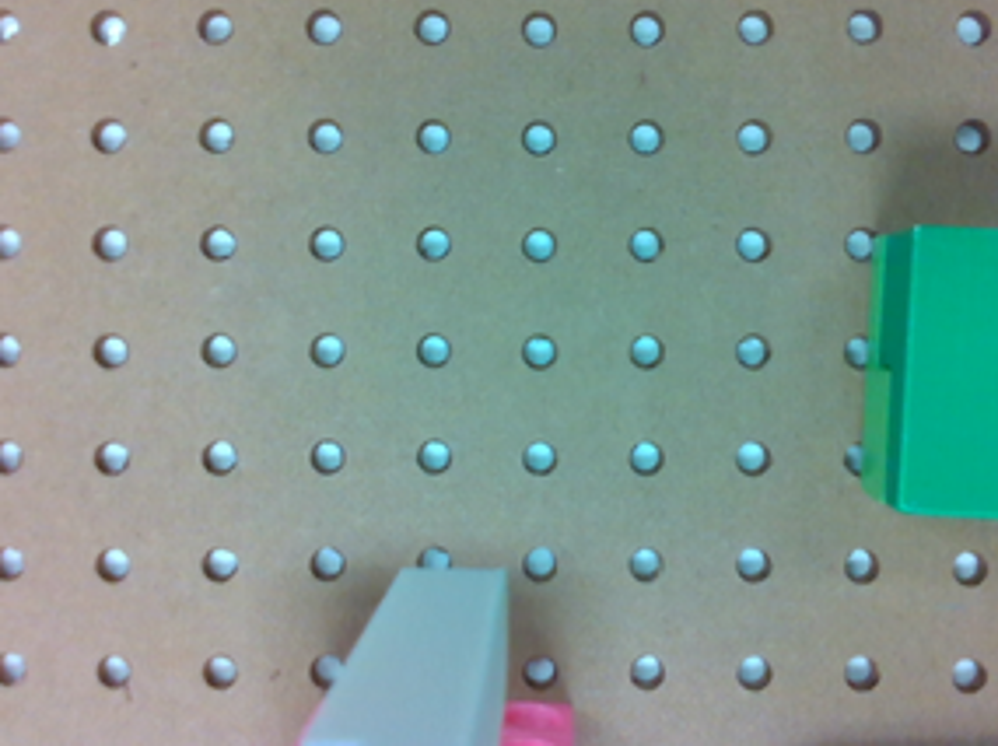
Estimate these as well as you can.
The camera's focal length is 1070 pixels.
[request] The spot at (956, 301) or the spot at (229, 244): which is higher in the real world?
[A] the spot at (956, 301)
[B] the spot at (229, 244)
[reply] A
